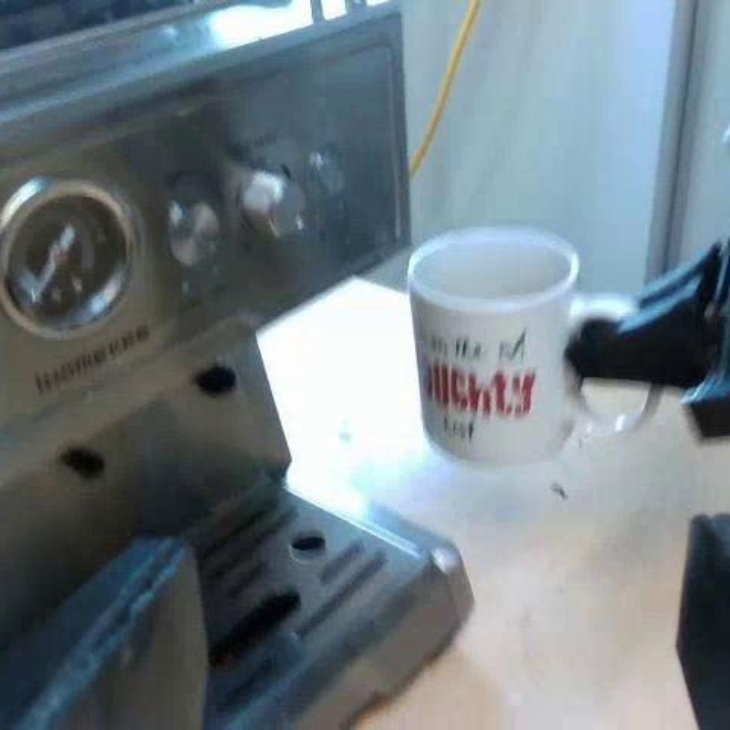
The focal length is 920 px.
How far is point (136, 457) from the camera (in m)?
0.44
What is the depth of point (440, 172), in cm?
152.8
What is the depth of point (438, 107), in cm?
144.1
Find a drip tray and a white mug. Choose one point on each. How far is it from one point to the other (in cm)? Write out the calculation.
Drip tray: at (329, 607), depth ≈ 43.9 cm
White mug: at (498, 304), depth ≈ 39.5 cm
Difference across the image ≈ 15.9 cm
Depth difference = 43.9 − 39.5 = 4.4 cm
Distance = √(difference across the image² + depth difference²) = √(15.9² + 4.4²) = 16.5 cm
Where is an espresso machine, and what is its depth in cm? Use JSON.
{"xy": [146, 175], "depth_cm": 26.6}
